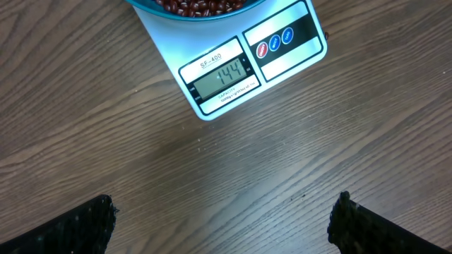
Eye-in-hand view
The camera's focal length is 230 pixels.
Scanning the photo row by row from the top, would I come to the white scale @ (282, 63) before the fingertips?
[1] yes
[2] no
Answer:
[1]
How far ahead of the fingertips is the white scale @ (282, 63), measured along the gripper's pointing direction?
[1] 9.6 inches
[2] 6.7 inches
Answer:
[2]
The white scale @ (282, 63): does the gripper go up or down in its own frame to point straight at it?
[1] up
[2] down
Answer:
[1]
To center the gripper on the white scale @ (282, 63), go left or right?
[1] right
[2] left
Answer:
[1]
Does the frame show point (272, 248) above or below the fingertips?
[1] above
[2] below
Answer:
[2]
